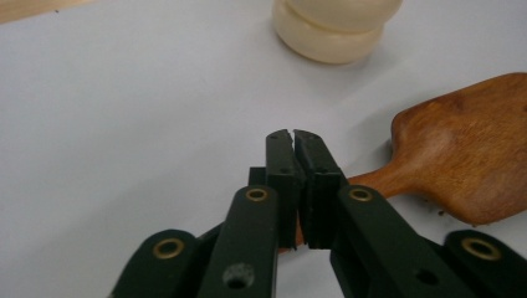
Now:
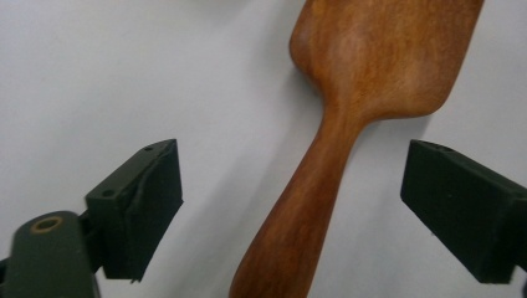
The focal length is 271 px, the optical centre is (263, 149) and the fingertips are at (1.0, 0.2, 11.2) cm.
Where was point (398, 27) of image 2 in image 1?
[481, 149]
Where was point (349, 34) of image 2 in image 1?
[442, 131]
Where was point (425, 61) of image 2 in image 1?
[487, 182]
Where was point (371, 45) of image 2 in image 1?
[452, 145]
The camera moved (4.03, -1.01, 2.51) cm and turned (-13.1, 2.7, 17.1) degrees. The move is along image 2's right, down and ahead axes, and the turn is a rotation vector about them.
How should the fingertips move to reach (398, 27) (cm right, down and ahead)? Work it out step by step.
Match in image 1: (481, 149)
Lens distortion: small
Without the rotation = (481, 149) rotated by (13.1, -2.7, -17.1) degrees = (453, 24)
Shift in x = 453 - 398 = 55 px
Pixels from centre = 453 - 263 = 190 px
Depth = (focal length · move right - pixels from centre · move ahead) / shift = (271 · 4.03 - 190 · 2.51) / 55 = (1092.13 - 476.9) / 55 = 615.23 / 55 = 11.2 cm
Right of the camera = (x - centre x) · depth / focal length = (398 - 263) · 11.2 / 271 = 5.6 cm
Down from the camera = (y - centre y) · depth / focal length = (27 - 149) · 11.2 / 271 = -5.0 cm
Offset = (right, down, depth) - fingertips = (5.6, -5.0, 11.2) - (1.0, 0.2, 11.2) = (4.6, -5.2, 0.0) cm
Between the fingers? no
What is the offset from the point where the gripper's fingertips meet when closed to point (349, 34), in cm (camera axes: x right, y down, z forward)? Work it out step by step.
Match in image 1: (442, 131)
Lens distortion: small
Without the rotation = (442, 131) rotated by (13.1, -2.7, -17.1) degrees = (412, 16)
Shift in x = 412 - 349 = 63 px
Pixels from centre = 412 - 263 = 149 px
Depth = (focal length · move right - pixels from centre · move ahead) / shift = (271 · 4.03 - 149 · 2.51) / 63 = (1092.13 - 373.99) / 63 = 718.14 / 63 = 11.4 cm
Right of the camera = (x - centre x) · depth / focal length = (349 - 263) · 11.4 / 271 = 3.6 cm
Down from the camera = (y - centre y) · depth / focal length = (34 - 149) · 11.4 / 271 = -4.8 cm
Offset = (right, down, depth) - fingertips = (3.6, -4.8, 11.4) - (1.0, 0.2, 11.2) = (2.6, -5.0, 0.2) cm
Between the fingers? no
